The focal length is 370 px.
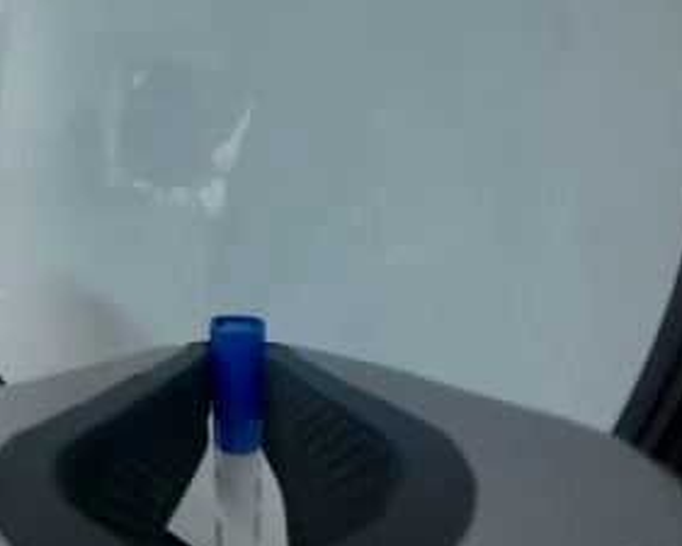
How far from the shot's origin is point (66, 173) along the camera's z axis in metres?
0.17

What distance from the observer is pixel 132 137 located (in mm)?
151

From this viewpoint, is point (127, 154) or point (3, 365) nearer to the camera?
point (127, 154)

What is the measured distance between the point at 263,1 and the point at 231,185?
3.03 inches

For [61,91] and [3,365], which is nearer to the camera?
[61,91]

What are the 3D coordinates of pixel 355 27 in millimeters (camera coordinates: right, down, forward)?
(9, -82, 109)

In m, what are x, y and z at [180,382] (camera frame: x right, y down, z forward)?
(-0.041, 0.031, 0.094)

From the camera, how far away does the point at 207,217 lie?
0.498 ft

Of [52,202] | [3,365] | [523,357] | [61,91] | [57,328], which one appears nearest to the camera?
[523,357]

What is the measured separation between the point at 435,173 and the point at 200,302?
11.8cm

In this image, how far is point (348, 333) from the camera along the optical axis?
149mm

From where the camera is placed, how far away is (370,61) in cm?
11.2

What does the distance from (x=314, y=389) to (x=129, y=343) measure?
157mm

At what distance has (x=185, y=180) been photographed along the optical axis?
5.88 inches

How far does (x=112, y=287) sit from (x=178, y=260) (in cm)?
5.8

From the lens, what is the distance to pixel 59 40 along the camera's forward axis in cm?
14.6

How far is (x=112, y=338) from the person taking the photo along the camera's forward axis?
0.20m
